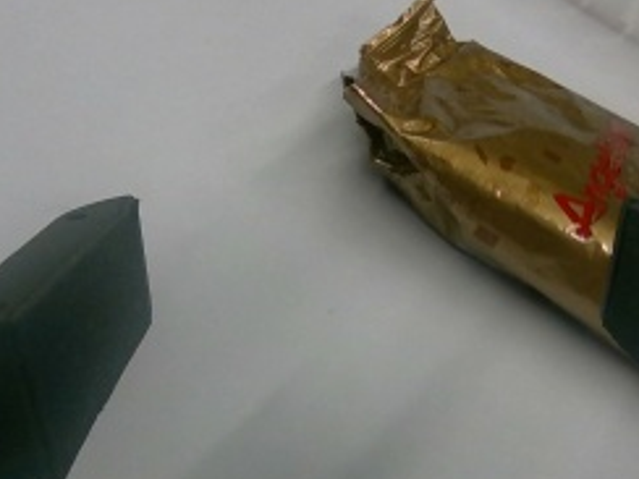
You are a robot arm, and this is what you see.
**Question:** the depth at pixel 179,459? I need it in inches.
**Answer:** 5.1 inches.

**Question:** Which is nearer to the camera, would you say: pixel 40,349 or pixel 17,242?
**Answer:** Pixel 40,349.

**Question:** What is the depth value of pixel 163,147? I need it in inches.
**Answer:** 7.1 inches.

